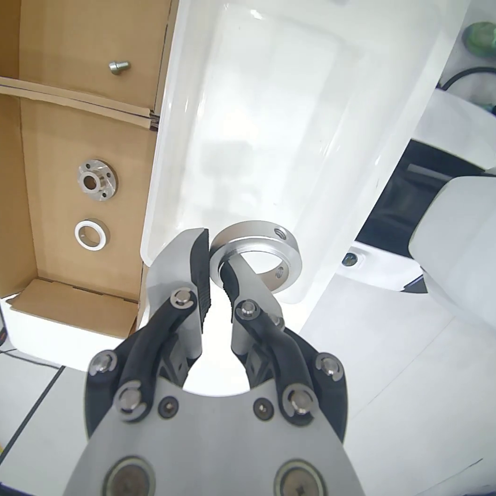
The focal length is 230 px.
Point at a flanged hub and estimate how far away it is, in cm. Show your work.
Location: (97, 179)
Edges: (80, 165), (114, 194)
Apparent size = √((114 − 80)² + (194 − 165)²) = 45 px
Physical size ≈ 5.9 cm
Depth = focal length × physical size / apparent size = 230 × 5.9 / 45 = 30.2 cm
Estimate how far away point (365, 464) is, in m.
2.011
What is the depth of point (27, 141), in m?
0.295
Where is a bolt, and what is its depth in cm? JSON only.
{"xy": [118, 68], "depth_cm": 24.6}
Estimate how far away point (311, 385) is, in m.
0.063
